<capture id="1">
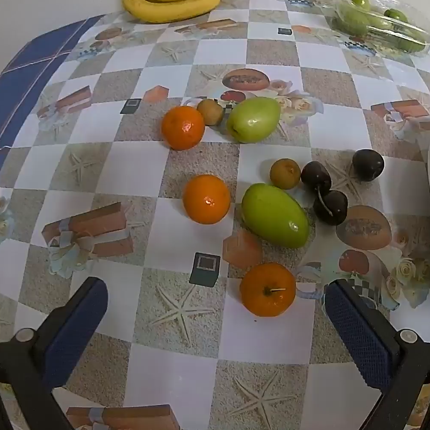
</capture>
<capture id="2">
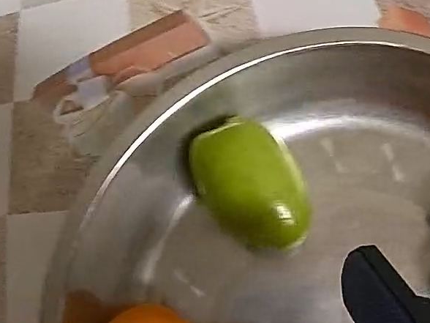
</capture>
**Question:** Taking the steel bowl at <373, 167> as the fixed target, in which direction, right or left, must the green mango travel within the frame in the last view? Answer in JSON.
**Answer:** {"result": "right"}

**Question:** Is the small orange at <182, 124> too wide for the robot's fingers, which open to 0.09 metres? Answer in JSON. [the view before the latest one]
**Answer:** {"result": false}

